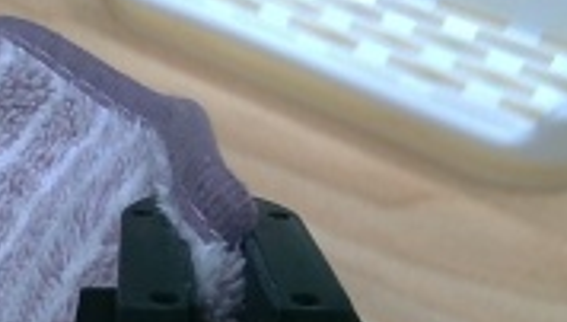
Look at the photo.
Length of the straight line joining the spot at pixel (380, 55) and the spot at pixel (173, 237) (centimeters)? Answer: 13.2 centimeters
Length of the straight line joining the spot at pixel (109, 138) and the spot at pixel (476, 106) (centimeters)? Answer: 10.8 centimeters
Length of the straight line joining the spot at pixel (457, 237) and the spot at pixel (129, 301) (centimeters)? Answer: 12.1 centimeters
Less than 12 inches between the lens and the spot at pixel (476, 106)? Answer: yep
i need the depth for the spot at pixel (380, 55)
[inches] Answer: 8.2 inches
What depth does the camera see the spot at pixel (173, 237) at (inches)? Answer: 3.6 inches
